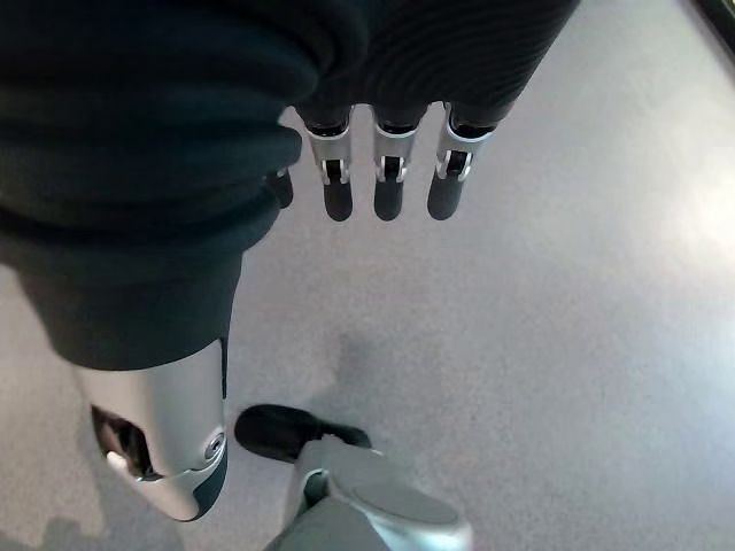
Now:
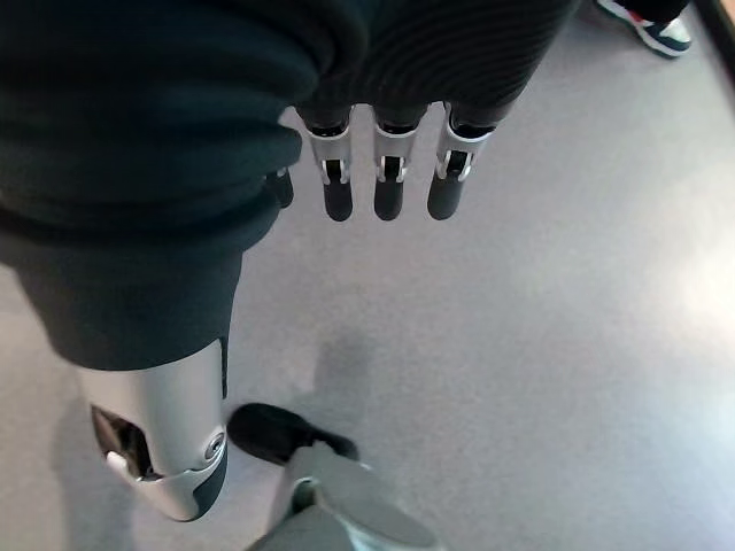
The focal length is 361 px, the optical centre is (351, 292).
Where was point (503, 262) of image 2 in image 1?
[490, 222]
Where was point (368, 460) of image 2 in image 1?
[379, 446]
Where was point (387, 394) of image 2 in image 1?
[392, 374]
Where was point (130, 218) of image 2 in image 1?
on the gripper
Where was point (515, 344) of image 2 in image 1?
[514, 304]
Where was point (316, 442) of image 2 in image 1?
[325, 436]
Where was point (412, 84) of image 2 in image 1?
on the gripper
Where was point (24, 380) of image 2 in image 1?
[25, 420]
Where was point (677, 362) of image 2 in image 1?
[682, 294]
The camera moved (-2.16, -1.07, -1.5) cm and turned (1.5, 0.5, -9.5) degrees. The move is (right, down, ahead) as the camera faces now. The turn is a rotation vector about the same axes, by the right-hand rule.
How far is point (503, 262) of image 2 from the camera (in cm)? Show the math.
Same point in image 1: (490, 222)
Lens distortion: small
Without the rotation = (490, 222) rotated by (-1.5, -0.5, 9.5) degrees = (495, 255)
Disparity in x = 495 - 503 = -8 px, too small to triangulate
Depth by eye ≈ 66.6 cm
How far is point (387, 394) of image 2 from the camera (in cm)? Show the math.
Same point in image 1: (392, 374)
Lens distortion: small
Without the rotation = (392, 374) rotated by (-1.5, -0.5, 9.5) degrees = (374, 389)
Disparity in x = 374 - 387 = -13 px
Pixels from centre = 374 - 351 = 23 px
Depth = (focal length × move right - pixels from centre × move ahead) / disparity = (361 × (-2.16) - 23 × (-1.5)) / (-13) = (-779.76 - (-34.5)) / (-13) = -745.26 / (-13) = 57.3 cm
